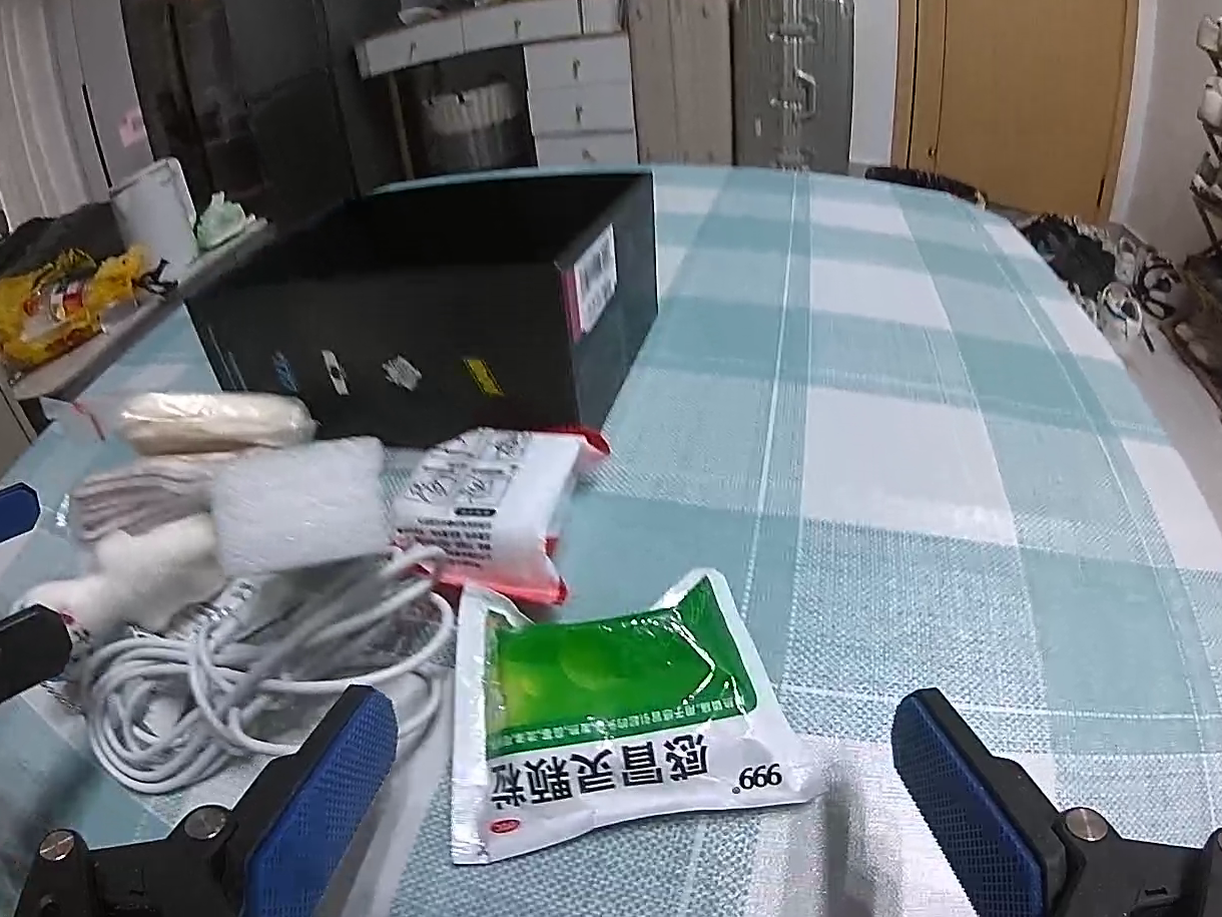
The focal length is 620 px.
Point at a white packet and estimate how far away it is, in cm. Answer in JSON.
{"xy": [566, 751], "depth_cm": 12.8}
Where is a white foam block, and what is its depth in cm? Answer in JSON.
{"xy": [304, 506], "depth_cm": 10.6}
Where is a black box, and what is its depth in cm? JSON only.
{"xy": [427, 312], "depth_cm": 17.9}
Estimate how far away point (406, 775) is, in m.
0.136
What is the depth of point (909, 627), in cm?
15.9
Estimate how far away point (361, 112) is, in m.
1.728
